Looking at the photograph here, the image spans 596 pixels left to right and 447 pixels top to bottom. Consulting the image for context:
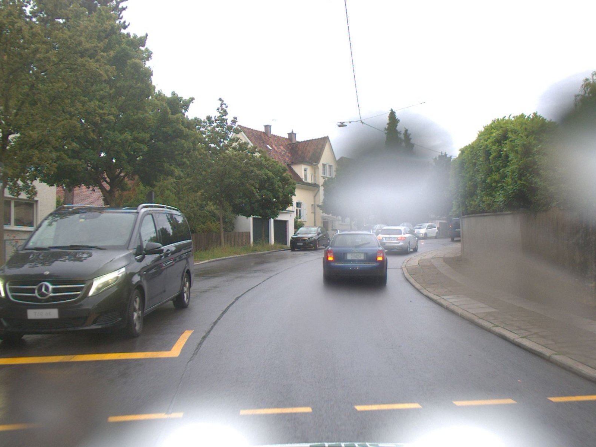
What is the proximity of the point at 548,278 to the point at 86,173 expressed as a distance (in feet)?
45.8

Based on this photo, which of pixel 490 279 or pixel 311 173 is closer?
pixel 490 279

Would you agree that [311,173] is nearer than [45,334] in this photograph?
No

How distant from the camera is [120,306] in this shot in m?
8.13

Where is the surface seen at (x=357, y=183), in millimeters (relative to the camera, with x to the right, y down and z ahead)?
(5053, -3262, 50865)

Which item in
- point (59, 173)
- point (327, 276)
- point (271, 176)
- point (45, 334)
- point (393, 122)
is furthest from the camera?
point (393, 122)

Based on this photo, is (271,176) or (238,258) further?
(271,176)

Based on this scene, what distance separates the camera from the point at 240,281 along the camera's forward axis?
17524 mm

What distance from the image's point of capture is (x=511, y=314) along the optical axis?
1003 cm

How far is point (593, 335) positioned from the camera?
26.3 ft

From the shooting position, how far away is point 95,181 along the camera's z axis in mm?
24514

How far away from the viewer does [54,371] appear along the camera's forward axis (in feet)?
24.6

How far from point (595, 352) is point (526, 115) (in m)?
9.31

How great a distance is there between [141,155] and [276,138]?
4145cm

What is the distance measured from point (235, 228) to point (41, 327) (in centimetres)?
3692

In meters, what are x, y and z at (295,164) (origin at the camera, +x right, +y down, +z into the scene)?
(-0.17, -5.31, 57.16)

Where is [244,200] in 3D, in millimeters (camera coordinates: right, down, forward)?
(-3282, -1361, 36899)

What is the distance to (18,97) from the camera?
16.9 m

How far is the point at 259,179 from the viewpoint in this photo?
32642 mm

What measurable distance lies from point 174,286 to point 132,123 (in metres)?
11.2

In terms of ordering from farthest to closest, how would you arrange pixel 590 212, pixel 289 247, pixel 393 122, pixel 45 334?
pixel 393 122
pixel 289 247
pixel 590 212
pixel 45 334

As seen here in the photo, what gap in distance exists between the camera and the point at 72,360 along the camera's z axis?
7.25 metres

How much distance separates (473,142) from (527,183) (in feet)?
19.3
